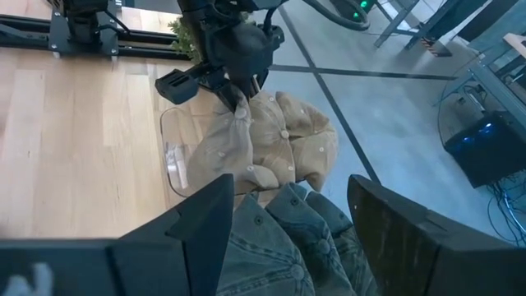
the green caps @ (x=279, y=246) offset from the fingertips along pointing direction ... 15 cm
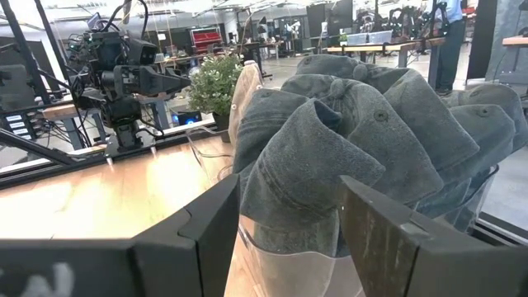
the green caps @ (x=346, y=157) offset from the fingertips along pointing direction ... 5 cm
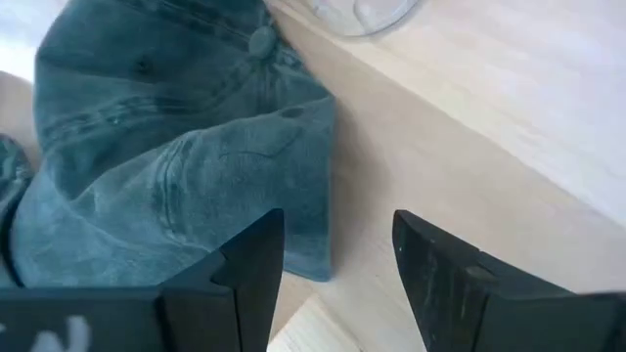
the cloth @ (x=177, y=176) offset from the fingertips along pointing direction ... 2 cm
